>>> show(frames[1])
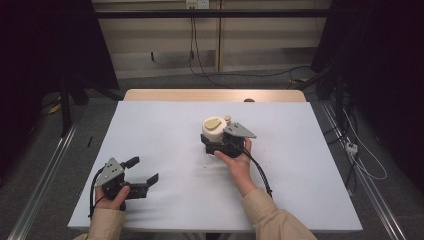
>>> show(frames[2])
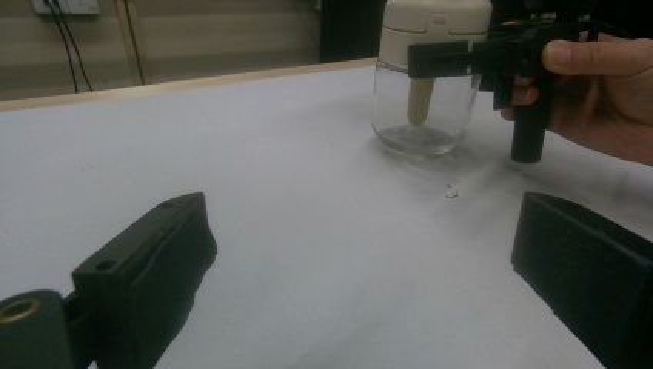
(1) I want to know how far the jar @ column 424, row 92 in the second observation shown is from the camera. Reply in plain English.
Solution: Estimated at 0.254 m.
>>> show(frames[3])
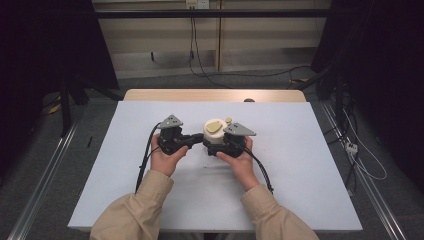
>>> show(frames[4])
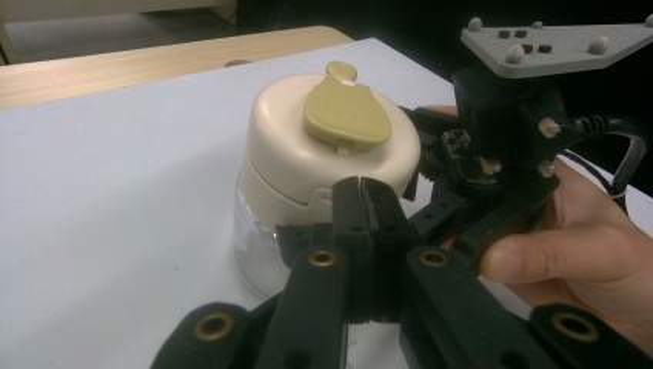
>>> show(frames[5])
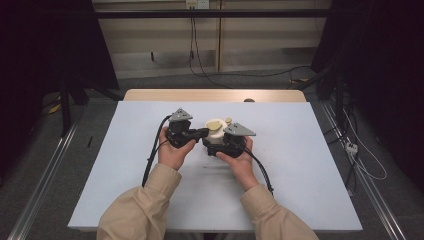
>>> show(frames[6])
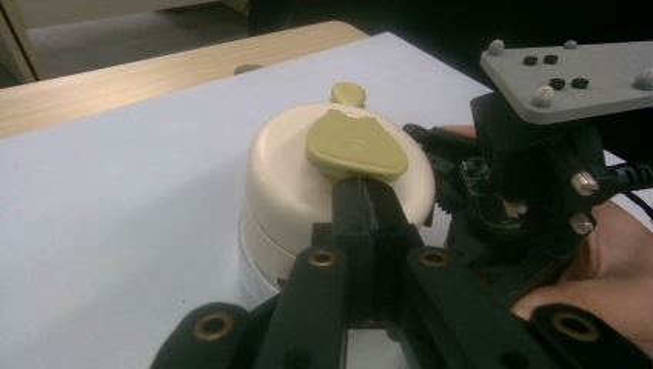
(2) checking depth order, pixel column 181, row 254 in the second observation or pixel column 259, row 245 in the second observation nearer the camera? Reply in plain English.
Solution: Pixel column 181, row 254 in the second observation is in front.
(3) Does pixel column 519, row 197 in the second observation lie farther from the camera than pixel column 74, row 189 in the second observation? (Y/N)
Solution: Y
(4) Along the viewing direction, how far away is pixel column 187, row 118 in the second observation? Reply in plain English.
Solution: Pixel column 187, row 118 in the second observation sits about 0.323 m away.
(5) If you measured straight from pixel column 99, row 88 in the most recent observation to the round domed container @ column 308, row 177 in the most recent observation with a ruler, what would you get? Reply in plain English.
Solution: It's about 0.339 m.
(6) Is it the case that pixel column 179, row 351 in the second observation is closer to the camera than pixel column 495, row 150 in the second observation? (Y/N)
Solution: Y
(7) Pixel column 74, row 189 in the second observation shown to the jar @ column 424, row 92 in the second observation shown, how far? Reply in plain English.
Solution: They're about 0.256 m apart.
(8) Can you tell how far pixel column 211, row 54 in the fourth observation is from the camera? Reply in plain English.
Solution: It's 0.427 m away.
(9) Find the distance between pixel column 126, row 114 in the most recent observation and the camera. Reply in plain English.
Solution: 0.288 m.
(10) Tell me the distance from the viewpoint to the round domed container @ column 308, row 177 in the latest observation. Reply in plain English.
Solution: It's roughly 0.105 m from the lens.
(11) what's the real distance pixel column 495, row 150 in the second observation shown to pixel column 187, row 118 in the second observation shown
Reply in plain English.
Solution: approx 0.305 m
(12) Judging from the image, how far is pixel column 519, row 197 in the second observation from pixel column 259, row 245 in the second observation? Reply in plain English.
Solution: Around 0.209 m, point to point.
